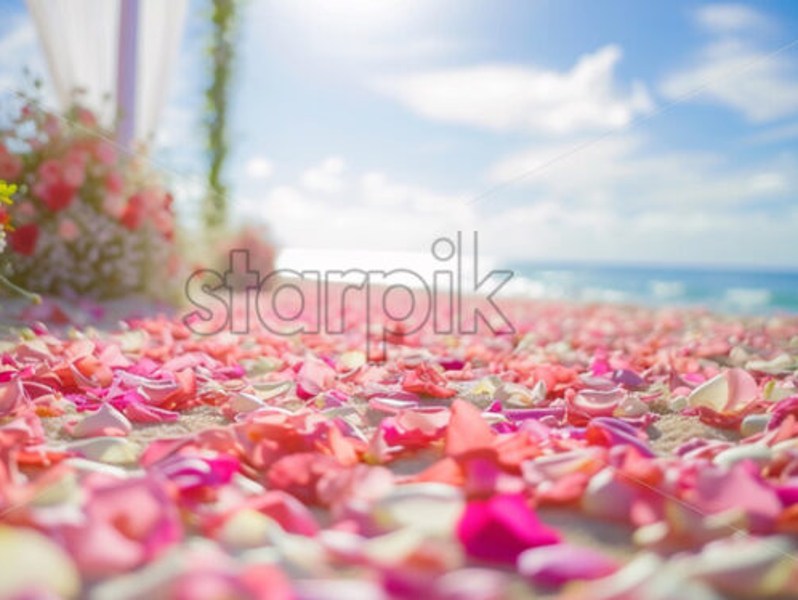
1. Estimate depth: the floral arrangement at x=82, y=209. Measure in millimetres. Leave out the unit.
1716
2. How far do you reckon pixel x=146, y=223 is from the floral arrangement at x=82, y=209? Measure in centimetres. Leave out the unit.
15.9
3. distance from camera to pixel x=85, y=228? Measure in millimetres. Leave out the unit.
1703
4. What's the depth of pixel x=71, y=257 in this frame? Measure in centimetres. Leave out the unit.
168.7
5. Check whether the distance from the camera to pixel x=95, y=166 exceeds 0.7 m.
yes
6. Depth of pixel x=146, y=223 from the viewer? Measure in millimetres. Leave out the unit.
1827
